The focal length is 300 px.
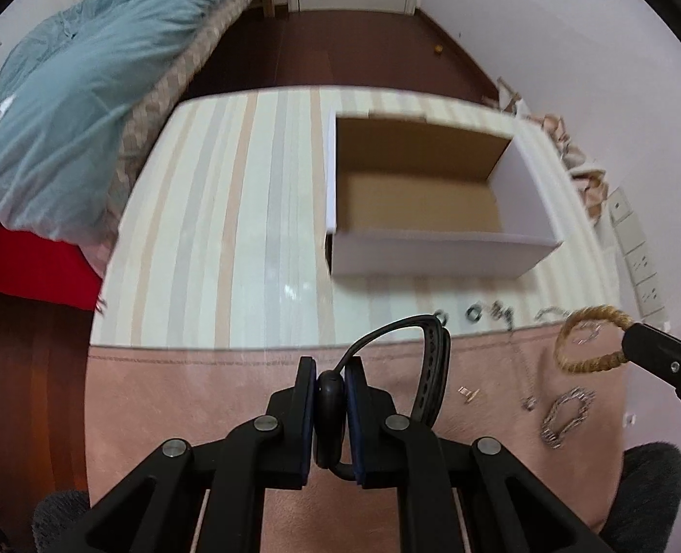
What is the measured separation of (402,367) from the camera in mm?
217

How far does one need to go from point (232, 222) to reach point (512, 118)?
421 millimetres

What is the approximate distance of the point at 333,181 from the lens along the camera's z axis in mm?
193

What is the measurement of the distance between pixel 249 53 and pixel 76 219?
1467 mm

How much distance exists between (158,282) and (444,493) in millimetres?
265

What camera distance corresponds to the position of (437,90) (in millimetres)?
1088

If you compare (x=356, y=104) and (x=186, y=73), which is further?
(x=186, y=73)

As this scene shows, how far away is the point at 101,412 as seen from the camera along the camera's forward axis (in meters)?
0.183

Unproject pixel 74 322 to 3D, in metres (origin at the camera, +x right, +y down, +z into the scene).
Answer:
(-0.797, 0.132, 0.627)

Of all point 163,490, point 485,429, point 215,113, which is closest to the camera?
point 163,490

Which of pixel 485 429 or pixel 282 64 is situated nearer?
pixel 485 429

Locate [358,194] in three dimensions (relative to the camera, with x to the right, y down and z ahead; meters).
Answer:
(0.017, -0.076, 0.273)

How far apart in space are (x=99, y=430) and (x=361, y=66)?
1.494 m

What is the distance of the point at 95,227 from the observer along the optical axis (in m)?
0.275

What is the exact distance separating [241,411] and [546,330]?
27.5 cm

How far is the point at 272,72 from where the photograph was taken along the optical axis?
1.094 metres

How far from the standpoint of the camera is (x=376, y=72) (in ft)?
3.667

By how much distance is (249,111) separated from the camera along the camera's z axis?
0.326 metres

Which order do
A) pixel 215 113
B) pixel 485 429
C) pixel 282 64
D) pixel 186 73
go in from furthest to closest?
pixel 282 64
pixel 186 73
pixel 215 113
pixel 485 429

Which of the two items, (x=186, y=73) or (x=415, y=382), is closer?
(x=415, y=382)

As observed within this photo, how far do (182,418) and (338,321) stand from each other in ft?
0.485

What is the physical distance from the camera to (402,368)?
0.709 feet

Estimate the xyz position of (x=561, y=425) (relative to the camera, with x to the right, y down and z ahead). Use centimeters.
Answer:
(20.8, 13.5, 19.5)
